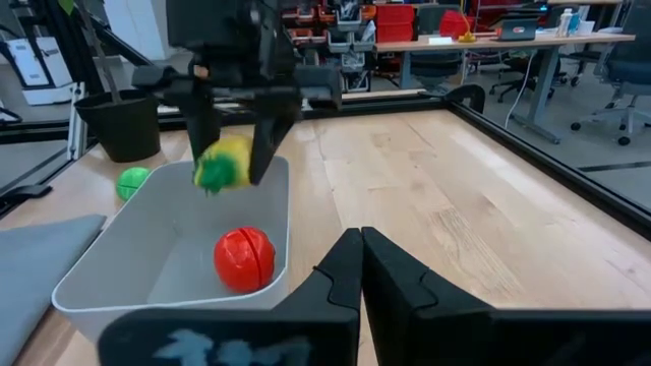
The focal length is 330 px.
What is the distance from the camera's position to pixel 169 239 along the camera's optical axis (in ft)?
1.116

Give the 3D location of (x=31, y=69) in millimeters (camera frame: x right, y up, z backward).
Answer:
(-3185, 1248, -3508)

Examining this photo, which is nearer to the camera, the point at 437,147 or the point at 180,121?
the point at 437,147

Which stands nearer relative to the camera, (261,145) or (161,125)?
(261,145)

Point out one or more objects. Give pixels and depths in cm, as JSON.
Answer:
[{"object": "tray", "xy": [121, 258], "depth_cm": 25.9}]

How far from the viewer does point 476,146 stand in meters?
0.545

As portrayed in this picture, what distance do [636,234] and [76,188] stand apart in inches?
27.40

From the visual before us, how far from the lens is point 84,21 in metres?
0.462

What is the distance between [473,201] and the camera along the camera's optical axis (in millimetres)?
402

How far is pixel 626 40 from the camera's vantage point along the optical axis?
2.558m

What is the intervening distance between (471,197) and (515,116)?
3.319 meters

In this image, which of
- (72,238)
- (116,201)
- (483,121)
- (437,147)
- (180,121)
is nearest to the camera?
(72,238)

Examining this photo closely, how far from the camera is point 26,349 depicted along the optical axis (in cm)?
24.8

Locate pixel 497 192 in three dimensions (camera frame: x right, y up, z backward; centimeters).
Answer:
(21.7, -0.9, -41.6)

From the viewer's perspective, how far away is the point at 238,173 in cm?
26.9

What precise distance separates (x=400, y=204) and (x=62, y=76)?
4514mm

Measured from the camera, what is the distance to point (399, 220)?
373mm

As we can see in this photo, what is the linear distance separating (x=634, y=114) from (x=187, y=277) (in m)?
3.866
